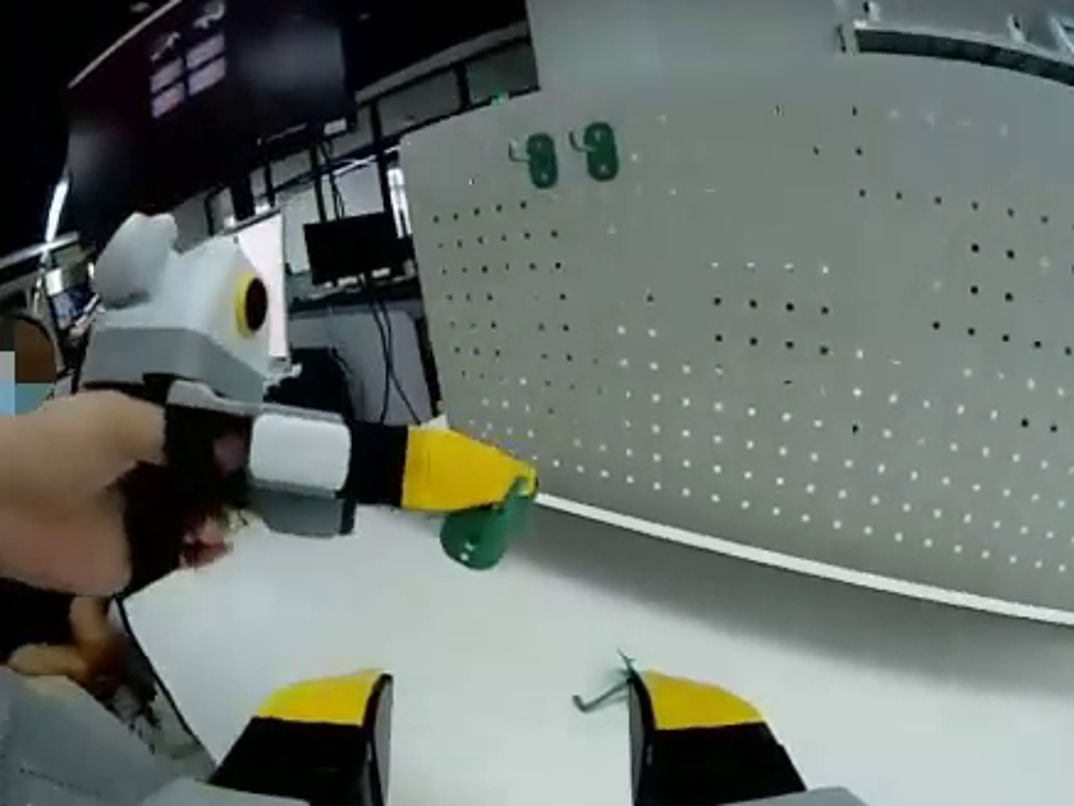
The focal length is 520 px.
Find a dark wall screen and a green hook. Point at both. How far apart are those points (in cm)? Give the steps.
Dark wall screen: at (205, 74), depth ≈ 51.2 cm
Green hook: at (480, 536), depth ≈ 17.8 cm
Offset in the image plane ≈ 67.7 cm
Depth offset = 51.2 − 17.8 = 33.4 cm
Straight-line distance = √(offset in the image plane² + depth offset²) = √(67.7² + 33.4²) = 75.5 cm
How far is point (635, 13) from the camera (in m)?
2.090
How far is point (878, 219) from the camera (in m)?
0.231
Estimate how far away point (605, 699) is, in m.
0.290
